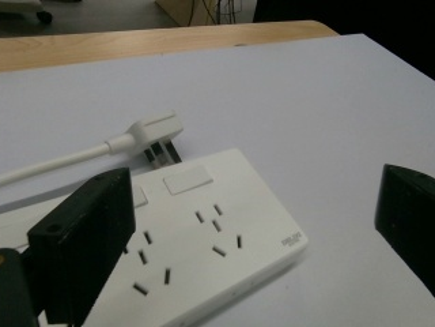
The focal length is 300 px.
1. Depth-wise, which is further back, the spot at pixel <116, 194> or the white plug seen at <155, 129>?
the white plug seen at <155, 129>
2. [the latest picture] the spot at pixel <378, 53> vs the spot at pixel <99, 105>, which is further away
the spot at pixel <378, 53>
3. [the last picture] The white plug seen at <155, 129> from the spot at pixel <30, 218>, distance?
8.8cm
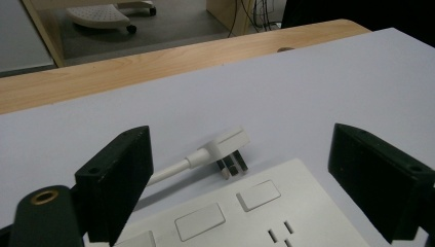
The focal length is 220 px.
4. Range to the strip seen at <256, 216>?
14.5cm
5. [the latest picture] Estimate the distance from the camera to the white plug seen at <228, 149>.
17.2cm
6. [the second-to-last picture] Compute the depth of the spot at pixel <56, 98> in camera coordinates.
24.7cm
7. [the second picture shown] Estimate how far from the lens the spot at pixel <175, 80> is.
27.0cm
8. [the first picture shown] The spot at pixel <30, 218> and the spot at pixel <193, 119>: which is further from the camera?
the spot at pixel <193, 119>
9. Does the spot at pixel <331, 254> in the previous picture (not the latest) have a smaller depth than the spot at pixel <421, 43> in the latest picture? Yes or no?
yes
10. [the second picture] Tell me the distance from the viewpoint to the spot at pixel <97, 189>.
6.3cm
